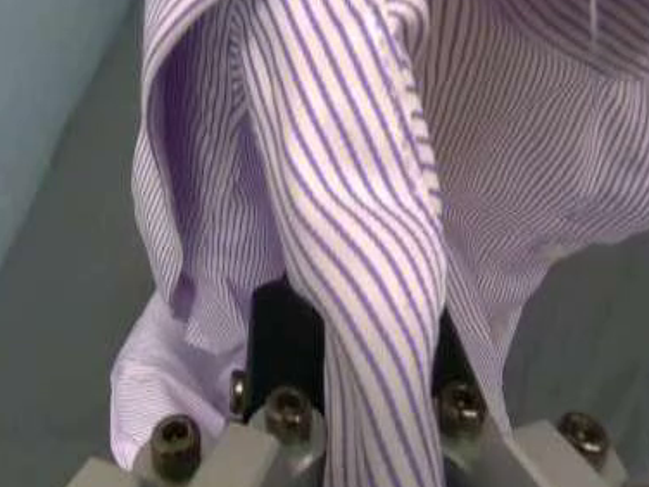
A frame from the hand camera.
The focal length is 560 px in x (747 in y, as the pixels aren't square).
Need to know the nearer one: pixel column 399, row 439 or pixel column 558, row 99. pixel column 399, row 439
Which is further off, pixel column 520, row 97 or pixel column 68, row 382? pixel column 68, row 382
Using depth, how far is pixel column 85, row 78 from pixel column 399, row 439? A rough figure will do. 61 centimeters
